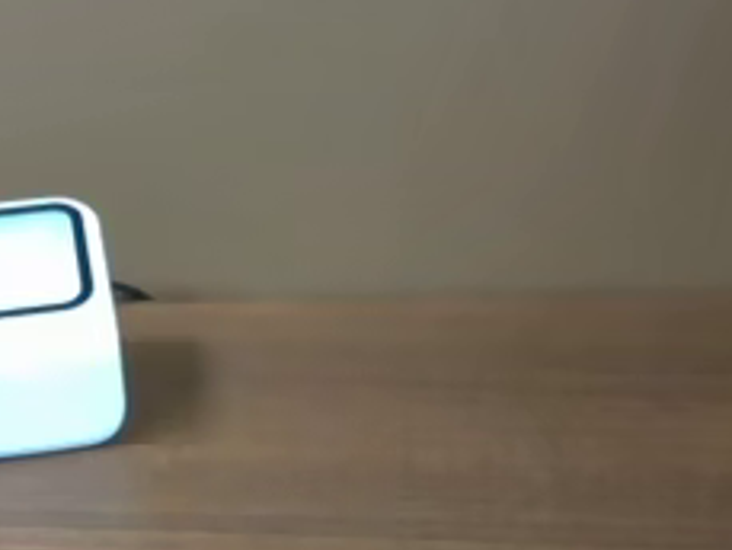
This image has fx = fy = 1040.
What depth does the camera see pixel [682, 161] at? about 60.8 cm
Give the depth of the point at pixel [23, 330] relative to the camera. about 46.0 cm
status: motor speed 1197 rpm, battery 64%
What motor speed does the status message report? The motor speed is reported as 1197 rpm.
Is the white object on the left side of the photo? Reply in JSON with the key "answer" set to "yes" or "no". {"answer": "yes"}
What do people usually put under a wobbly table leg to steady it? A folded piece of paper or cardboard
Camera-to-pixel [493, 426] range? about 49.6 cm
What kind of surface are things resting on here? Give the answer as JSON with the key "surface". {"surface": "brown wood-grain surface"}
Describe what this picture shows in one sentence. A white device with rounded corners and a dark-outlined panel sits partly in view on a brown wood-grain surface in front of a plain greyish wall.
